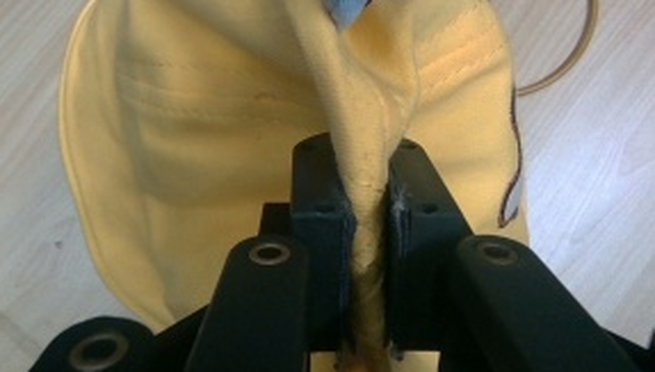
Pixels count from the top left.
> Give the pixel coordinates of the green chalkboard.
I don't see any green chalkboard in this image.
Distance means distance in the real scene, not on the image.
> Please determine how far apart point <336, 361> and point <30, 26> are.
38.3 cm.
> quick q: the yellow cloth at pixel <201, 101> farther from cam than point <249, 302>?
Yes.
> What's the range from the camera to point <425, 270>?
8.2 cm.
